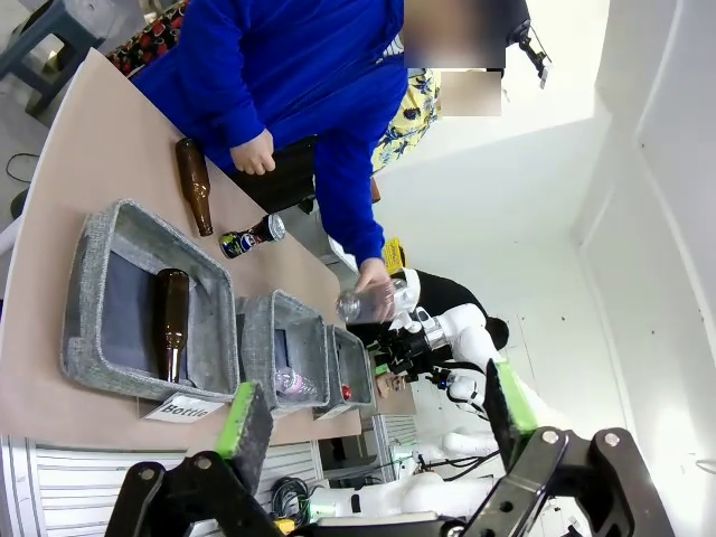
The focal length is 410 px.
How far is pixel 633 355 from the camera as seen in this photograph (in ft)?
9.163

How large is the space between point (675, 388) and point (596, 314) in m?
1.146

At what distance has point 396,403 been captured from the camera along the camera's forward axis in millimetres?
2549

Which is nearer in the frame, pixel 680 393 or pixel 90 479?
pixel 90 479

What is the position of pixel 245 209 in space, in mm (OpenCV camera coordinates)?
(-271, -156, 945)

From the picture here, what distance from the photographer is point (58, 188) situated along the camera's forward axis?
0.415m

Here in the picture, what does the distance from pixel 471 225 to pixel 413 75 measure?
80.25 inches

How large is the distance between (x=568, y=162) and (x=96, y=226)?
2.849m

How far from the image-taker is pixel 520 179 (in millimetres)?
2665

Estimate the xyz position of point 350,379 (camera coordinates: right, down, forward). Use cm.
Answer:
(-2.4, 34.0, 128.4)

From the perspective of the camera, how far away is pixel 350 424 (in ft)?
4.071

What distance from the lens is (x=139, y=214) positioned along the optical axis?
18.87 inches

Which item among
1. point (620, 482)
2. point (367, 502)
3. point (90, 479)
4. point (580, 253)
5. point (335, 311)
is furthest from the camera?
point (580, 253)

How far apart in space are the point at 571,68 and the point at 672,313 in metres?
1.738

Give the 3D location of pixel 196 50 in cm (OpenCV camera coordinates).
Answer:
(-27.3, -37.7, 57.4)

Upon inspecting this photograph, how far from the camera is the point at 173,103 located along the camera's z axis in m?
0.687

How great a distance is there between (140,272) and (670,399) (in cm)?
332.0

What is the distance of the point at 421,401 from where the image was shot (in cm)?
354.1

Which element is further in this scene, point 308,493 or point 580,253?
point 580,253

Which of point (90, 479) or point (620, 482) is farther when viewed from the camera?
point (90, 479)

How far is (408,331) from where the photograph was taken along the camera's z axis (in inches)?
44.48

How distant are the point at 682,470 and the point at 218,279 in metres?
3.365

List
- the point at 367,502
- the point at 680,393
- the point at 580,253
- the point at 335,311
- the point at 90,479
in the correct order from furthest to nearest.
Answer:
the point at 580,253, the point at 680,393, the point at 335,311, the point at 367,502, the point at 90,479
